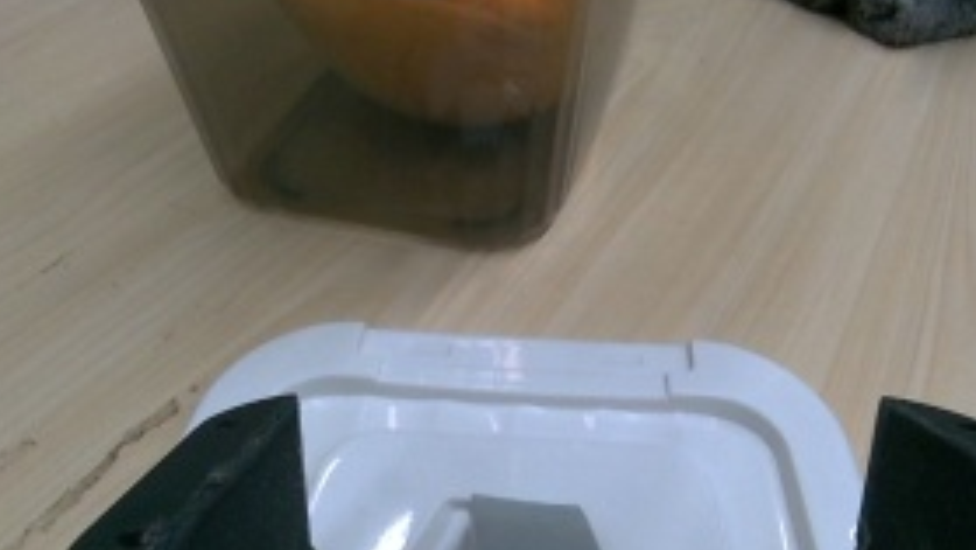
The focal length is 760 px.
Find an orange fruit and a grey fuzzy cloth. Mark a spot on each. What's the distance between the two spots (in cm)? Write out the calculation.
Orange fruit: pixel (453, 54), depth: about 20.2 cm
Grey fuzzy cloth: pixel (907, 5), depth: about 35.5 cm
Offset in the image plane: about 22.1 cm
Depth offset = 35.5 - 20.2 = 15.3 cm
Distance = sqrt(offset in the image plane^2 + depth offset^2) = sqrt(22.1^2 + 15.3^2) = 26.9 cm
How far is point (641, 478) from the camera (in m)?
0.18
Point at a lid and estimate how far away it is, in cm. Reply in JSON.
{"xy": [673, 436], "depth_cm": 19.3}
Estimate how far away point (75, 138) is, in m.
0.30
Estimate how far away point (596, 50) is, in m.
0.25
